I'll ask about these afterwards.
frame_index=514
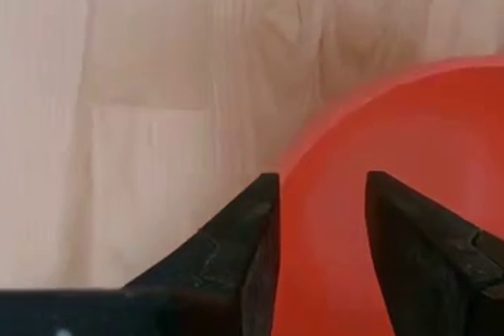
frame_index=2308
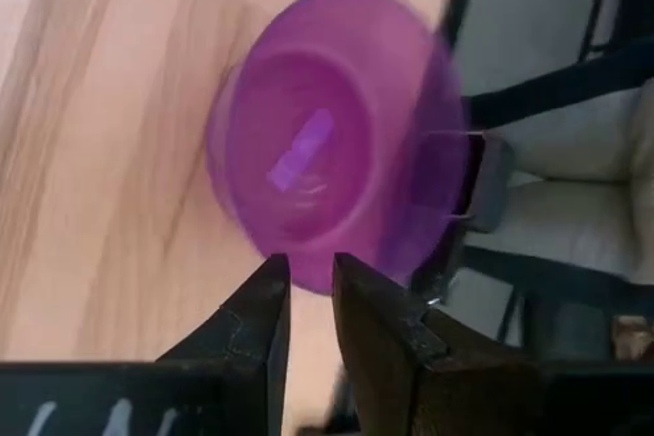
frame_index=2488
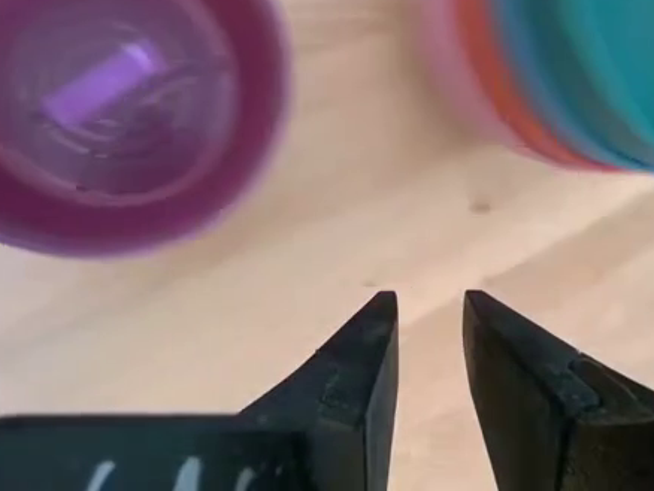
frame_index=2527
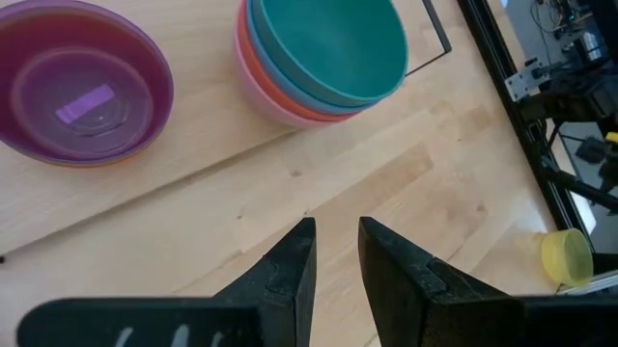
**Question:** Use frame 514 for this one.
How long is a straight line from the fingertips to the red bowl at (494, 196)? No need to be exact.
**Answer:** Approximately 133 mm.

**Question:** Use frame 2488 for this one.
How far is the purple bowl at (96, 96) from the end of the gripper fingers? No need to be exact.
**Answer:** Approximately 148 mm.

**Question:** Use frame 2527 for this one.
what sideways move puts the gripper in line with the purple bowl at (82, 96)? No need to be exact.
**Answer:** 189 mm to the left.

